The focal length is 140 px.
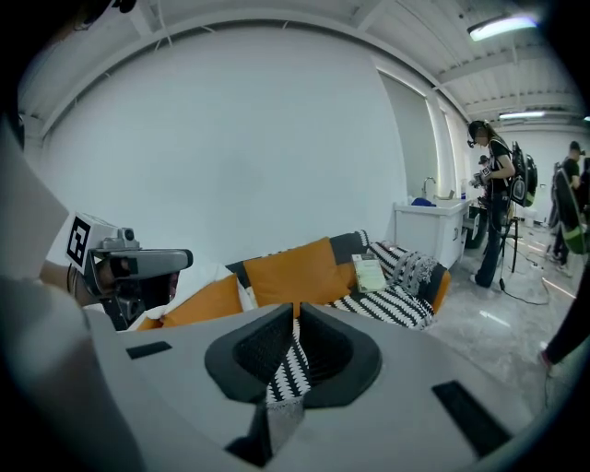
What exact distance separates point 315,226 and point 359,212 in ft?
1.306

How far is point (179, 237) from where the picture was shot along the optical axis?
0.715m

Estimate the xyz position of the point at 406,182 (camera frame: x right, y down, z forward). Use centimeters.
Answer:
(111.2, -53.1, 113.8)

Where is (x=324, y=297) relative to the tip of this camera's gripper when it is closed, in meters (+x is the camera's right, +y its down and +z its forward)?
(0.164, 0.291, 0.615)

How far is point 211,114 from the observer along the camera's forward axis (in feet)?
2.059

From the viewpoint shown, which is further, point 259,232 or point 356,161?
point 356,161

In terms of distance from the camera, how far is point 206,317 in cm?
55.8

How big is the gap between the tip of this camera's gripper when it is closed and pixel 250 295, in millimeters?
761

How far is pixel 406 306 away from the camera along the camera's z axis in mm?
554

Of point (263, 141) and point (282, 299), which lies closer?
point (282, 299)

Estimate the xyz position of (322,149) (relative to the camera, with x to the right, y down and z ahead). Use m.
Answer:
(0.185, -0.587, 0.868)

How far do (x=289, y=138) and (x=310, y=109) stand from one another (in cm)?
30.3

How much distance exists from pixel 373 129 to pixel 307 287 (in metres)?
1.356

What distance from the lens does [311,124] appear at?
2.661 ft

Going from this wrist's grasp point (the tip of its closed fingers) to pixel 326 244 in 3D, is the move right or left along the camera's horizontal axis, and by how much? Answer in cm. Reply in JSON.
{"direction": "right", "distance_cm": 20.4}

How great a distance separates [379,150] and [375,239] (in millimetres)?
780

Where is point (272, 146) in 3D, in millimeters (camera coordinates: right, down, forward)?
(-143, -552, 778)

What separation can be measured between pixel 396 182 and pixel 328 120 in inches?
32.83

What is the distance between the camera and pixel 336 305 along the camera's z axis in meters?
0.700

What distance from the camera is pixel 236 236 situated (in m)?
0.822

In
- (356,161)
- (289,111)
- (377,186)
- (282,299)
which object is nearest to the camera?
(282,299)

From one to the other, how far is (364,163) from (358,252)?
701mm

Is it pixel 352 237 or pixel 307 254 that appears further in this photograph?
pixel 352 237

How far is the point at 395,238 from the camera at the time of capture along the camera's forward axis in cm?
120.3

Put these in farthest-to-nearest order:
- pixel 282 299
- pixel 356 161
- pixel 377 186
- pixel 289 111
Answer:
pixel 377 186
pixel 356 161
pixel 289 111
pixel 282 299

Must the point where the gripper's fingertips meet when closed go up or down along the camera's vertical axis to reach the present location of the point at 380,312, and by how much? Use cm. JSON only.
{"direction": "down", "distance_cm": 33.5}

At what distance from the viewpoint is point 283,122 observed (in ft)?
2.496
